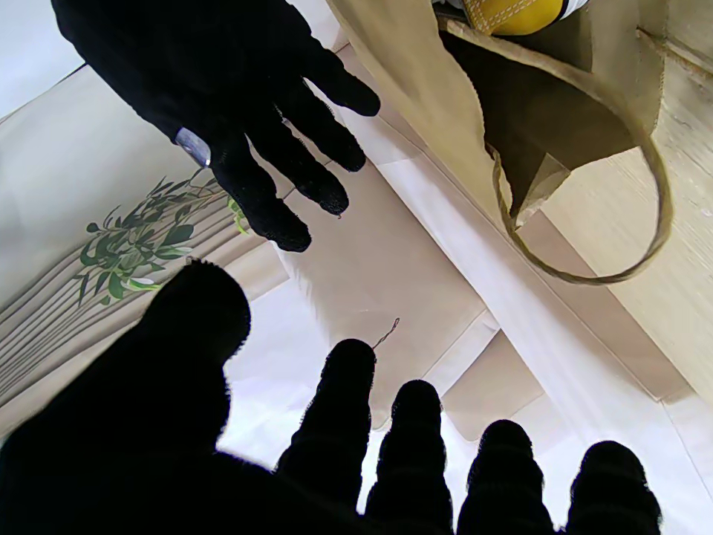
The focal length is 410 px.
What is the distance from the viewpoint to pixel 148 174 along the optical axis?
33.29 inches

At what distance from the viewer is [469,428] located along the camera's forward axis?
535mm

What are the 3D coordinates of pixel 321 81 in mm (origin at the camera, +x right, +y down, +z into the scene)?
(-21, -113, 248)

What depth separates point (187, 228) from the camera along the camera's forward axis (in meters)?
0.744

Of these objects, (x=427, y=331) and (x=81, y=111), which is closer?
(x=427, y=331)

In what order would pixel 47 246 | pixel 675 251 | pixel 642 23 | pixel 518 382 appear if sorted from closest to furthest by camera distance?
pixel 642 23
pixel 675 251
pixel 518 382
pixel 47 246

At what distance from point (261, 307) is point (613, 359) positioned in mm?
504

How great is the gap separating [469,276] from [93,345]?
0.631 meters

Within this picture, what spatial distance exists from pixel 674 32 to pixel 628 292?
25.4 cm

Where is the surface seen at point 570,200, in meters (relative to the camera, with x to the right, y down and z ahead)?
(0.193, -0.060, 0.361)

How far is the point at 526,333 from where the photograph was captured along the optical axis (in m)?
0.549

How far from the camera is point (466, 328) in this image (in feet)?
1.888

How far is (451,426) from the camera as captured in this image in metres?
0.541

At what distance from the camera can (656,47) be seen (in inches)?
7.36

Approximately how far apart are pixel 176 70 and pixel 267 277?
0.482 m

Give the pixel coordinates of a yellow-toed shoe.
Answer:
[509,13]

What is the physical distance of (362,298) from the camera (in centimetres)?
62.1

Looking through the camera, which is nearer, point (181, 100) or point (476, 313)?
point (181, 100)
